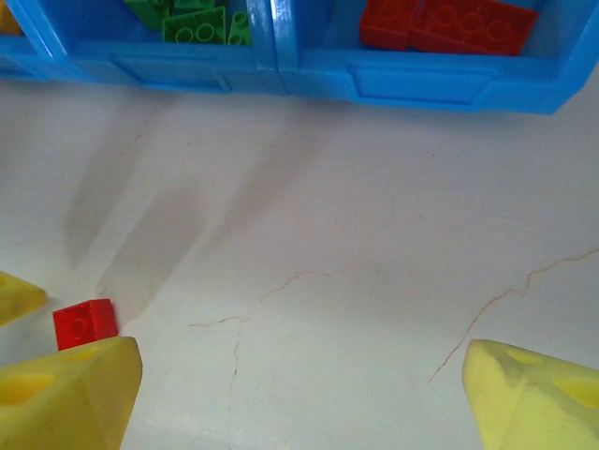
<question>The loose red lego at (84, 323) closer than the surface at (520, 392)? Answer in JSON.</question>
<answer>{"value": false}</answer>
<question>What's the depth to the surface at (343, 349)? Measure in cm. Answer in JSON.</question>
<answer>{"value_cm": 23.0}</answer>
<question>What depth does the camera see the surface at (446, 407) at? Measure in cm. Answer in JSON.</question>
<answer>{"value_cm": 21.4}</answer>
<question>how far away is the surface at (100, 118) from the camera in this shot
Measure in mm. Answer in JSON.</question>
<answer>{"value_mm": 291}</answer>
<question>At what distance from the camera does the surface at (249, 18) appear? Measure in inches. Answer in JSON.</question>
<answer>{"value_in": 7.3}</answer>
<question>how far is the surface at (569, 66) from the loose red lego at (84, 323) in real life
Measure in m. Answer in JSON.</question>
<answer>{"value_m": 0.311}</answer>
